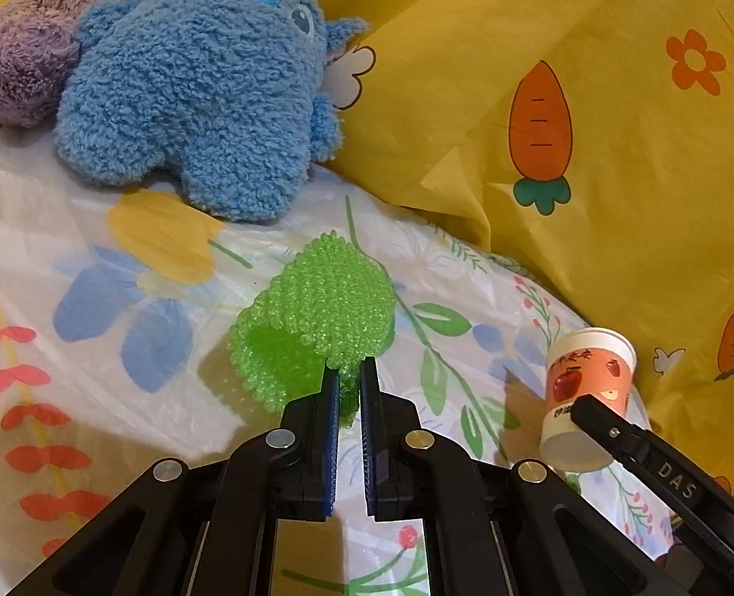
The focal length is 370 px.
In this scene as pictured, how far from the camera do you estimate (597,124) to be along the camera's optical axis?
0.290 metres

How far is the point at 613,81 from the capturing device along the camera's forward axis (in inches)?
10.04

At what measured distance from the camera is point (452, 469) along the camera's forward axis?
0.220 ft

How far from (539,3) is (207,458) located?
1.010 ft

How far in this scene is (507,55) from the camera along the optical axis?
0.187 m

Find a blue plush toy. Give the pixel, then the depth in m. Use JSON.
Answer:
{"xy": [194, 110], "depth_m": 0.161}

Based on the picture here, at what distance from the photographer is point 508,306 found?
1.090 feet

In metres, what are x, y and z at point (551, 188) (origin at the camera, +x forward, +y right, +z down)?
(0.352, 0.205, -0.119)

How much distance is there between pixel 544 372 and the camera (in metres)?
0.314

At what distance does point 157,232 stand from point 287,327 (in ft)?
0.337

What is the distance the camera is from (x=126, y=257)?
144 millimetres

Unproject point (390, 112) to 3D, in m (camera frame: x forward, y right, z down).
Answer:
(0.236, 0.018, -0.132)

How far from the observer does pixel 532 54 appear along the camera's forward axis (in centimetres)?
18.2

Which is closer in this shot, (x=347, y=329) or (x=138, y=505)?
(x=138, y=505)

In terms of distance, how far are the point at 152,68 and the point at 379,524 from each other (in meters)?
0.245

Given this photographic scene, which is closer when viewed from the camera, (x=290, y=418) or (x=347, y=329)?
(x=290, y=418)

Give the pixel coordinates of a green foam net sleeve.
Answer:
[319,319]

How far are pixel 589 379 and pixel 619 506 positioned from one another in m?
0.193

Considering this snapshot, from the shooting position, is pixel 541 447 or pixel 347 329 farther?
pixel 541 447
